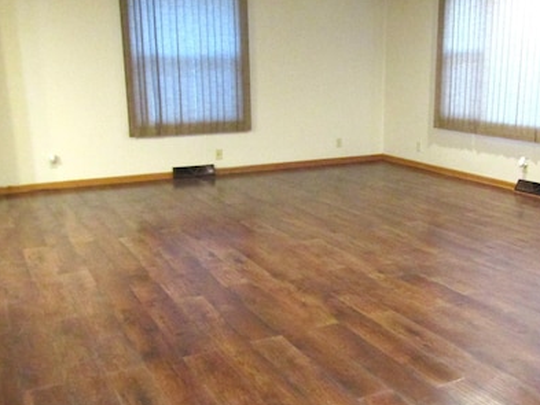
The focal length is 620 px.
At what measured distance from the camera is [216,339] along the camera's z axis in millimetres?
2858

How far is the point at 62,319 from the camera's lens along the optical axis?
316cm

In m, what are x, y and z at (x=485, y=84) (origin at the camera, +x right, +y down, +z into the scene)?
(2.17, -1.19, 6.19)

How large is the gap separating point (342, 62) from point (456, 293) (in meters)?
4.66

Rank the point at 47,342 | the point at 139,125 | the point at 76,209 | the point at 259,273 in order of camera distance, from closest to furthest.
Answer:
the point at 47,342
the point at 259,273
the point at 76,209
the point at 139,125

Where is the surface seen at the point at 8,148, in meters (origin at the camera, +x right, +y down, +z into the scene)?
(-2.48, -0.51, 6.18)

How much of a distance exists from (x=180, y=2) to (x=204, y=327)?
174 inches

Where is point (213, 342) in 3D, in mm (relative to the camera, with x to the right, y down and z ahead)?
(-253, 635, 2831)

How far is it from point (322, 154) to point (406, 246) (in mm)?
3450

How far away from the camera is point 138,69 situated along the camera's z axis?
6466mm

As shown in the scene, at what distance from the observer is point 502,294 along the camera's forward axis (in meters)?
3.32

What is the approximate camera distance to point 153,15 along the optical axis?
643cm

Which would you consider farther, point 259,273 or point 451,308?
point 259,273

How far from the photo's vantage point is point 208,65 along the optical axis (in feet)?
22.1

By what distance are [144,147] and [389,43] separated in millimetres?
3203

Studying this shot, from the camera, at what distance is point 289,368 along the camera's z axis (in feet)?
8.41

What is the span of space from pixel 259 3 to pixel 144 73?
1.50 metres

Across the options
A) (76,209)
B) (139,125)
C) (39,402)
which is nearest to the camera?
(39,402)

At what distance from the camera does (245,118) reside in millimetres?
7043

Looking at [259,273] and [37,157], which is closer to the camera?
[259,273]

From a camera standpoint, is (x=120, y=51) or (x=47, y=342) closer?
(x=47, y=342)

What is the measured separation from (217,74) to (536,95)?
325 centimetres

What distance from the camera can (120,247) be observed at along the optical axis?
435 centimetres
